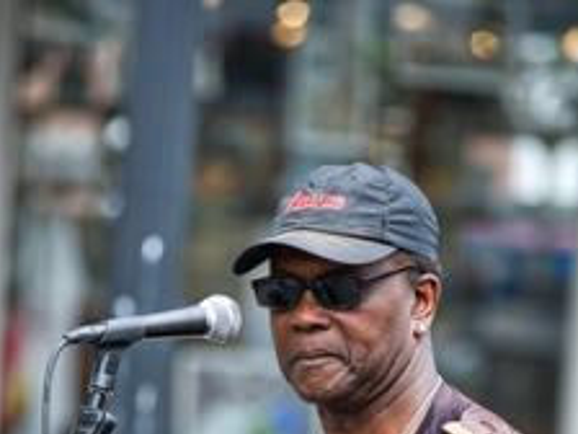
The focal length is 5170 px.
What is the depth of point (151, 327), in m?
6.46
